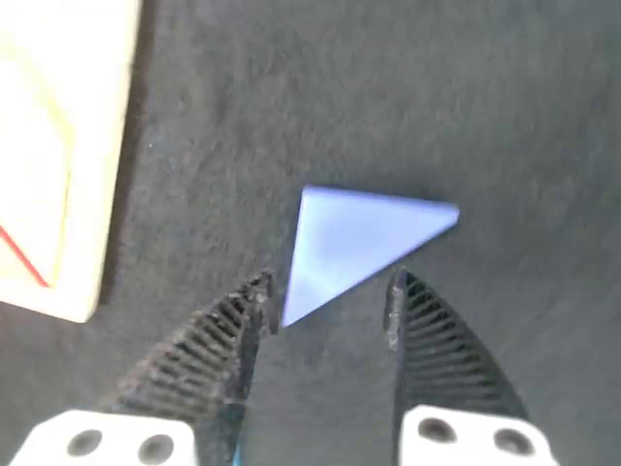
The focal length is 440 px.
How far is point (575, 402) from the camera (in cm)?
17.8
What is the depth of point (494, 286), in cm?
15.6
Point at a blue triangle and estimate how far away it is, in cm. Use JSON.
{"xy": [352, 233], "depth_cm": 13.8}
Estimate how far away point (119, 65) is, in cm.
12.3
